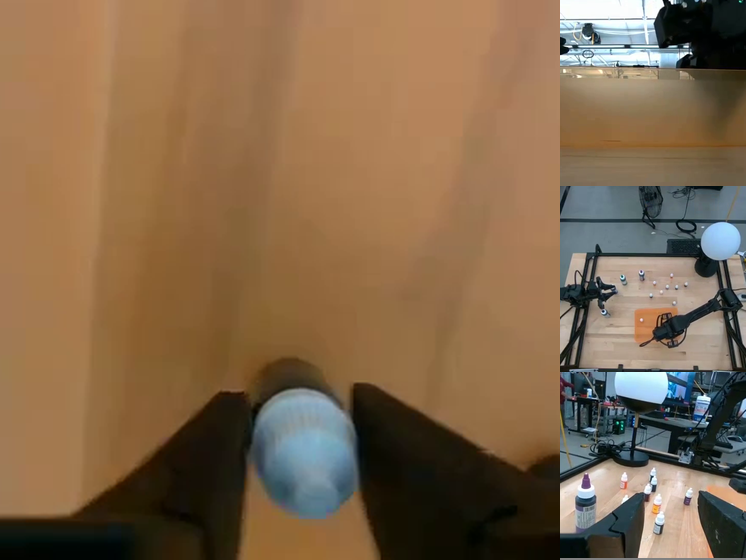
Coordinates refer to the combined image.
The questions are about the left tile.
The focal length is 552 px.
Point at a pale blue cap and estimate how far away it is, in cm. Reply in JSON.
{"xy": [306, 447], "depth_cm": 8.5}
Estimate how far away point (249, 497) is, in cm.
12.3
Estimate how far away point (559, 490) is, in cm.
6.5
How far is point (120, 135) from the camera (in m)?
0.11
